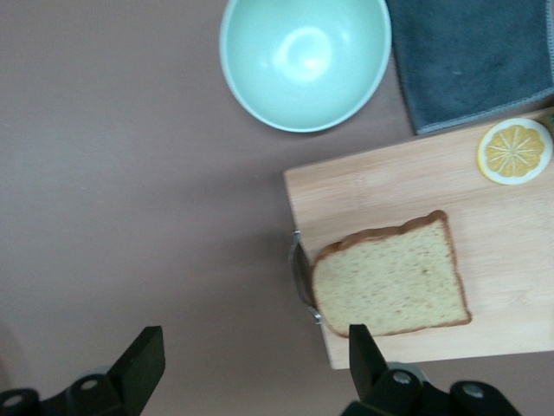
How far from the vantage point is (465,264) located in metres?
0.332

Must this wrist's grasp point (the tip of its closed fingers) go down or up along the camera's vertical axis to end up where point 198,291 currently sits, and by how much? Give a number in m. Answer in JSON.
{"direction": "down", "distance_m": 0.039}

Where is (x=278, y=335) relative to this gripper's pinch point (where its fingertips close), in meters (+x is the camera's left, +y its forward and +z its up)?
(-0.010, 0.235, -0.091)

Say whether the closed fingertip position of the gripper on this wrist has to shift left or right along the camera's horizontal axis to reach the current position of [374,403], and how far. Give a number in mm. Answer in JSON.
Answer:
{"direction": "right", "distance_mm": 36}

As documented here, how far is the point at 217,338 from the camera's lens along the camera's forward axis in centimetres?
41.5

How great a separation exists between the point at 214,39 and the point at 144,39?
7.4cm

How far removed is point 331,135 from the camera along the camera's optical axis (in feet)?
1.091

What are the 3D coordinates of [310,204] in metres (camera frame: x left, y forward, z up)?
(-0.032, 0.343, 0.005)

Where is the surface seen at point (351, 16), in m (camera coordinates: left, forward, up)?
(-0.060, 0.278, 0.161)

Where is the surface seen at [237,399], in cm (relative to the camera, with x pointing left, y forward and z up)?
(5.4, 43.4, -24.8)

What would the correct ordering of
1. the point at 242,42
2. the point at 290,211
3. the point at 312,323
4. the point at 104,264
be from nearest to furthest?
the point at 242,42 < the point at 290,211 < the point at 312,323 < the point at 104,264

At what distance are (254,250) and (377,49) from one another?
0.232 m

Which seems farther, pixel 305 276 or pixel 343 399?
pixel 343 399

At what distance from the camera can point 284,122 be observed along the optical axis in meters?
0.292

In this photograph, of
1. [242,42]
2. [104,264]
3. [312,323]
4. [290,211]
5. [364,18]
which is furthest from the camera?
[104,264]

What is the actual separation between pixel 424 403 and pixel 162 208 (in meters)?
0.339

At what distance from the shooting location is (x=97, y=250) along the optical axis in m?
0.412

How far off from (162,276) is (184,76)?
0.230m

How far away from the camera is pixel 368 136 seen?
1.071ft

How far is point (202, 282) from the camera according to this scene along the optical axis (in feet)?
1.306

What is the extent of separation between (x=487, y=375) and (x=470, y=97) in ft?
0.972

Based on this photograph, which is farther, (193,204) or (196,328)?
(196,328)

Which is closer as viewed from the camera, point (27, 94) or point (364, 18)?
point (364, 18)

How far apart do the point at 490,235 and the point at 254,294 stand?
253 millimetres

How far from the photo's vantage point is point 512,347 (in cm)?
34.6

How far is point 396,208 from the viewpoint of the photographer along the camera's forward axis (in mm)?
329

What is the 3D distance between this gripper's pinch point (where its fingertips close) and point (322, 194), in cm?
19.7
